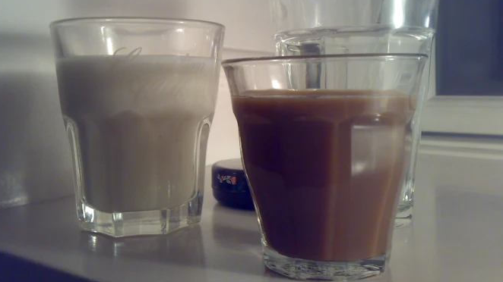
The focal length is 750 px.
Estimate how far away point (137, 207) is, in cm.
34.1
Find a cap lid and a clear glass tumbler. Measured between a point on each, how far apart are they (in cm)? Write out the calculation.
Cap lid: at (231, 184), depth ≈ 39.6 cm
Clear glass tumbler: at (359, 14), depth ≈ 39.3 cm
Offset in the image plane ≈ 11.1 cm
Depth offset = 39.6 - 39.3 = 0.3 cm
Total distance = √(offset in the image plane² + depth offset²) = √(11.1² + 0.3²) = 11.1 cm
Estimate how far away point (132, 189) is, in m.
0.340
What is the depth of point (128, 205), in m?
0.339
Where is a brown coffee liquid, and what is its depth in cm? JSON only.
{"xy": [325, 169], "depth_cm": 29.1}
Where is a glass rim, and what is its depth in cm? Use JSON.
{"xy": [323, 57], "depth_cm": 28.9}
